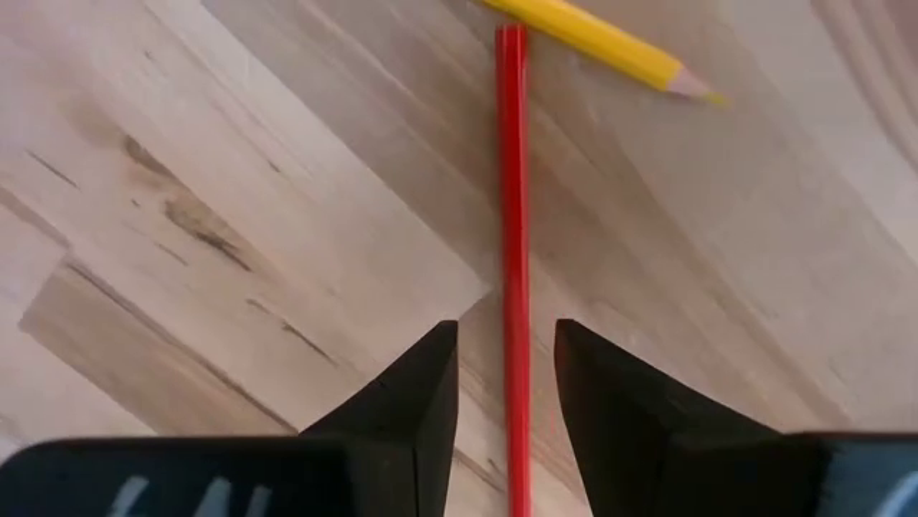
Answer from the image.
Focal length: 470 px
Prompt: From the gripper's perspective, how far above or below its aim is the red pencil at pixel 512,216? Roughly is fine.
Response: Up: 22 millimetres.

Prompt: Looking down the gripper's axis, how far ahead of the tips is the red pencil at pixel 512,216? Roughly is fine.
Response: 27 millimetres.

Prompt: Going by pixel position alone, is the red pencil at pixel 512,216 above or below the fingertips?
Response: Above.

